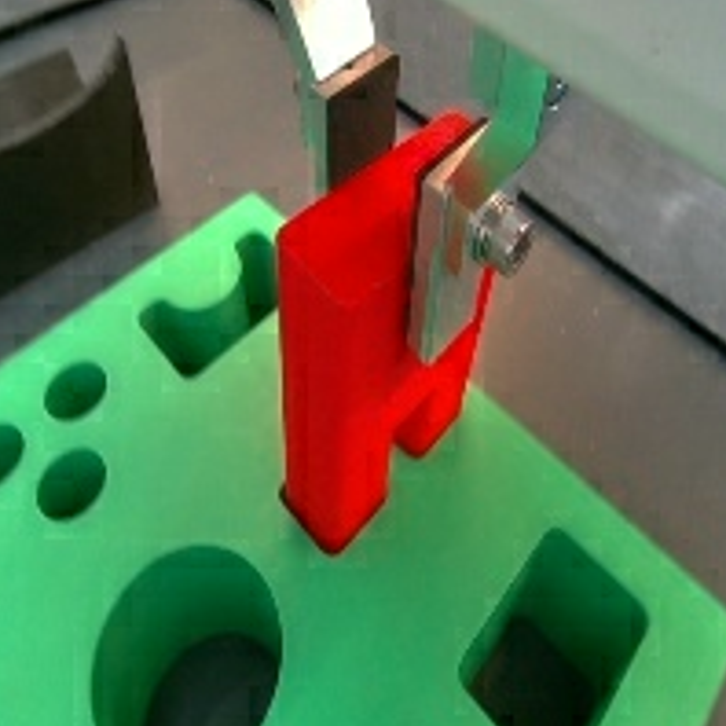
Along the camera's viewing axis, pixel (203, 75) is 43 cm out.
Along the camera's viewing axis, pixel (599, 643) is 19 cm out.
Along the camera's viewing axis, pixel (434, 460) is 19 cm out.
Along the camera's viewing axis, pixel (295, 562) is 17 cm out.
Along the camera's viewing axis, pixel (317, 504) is 17 cm out.
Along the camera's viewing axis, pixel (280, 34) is 47 cm out.
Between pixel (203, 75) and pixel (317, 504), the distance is 34 cm.
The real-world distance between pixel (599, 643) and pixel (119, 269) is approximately 27 cm.
